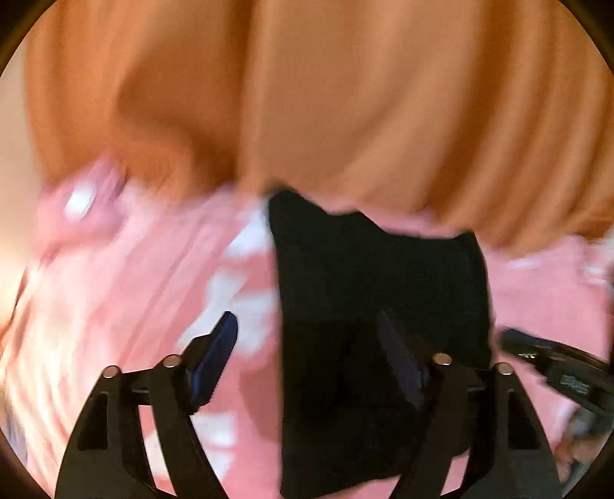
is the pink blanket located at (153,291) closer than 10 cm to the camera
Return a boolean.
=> false
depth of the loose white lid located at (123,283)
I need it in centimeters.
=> I can't find the loose white lid in this picture.
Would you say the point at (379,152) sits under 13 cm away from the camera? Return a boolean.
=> false
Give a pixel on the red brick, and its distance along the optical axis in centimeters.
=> I can't answer that: there isn't a red brick in the photo.
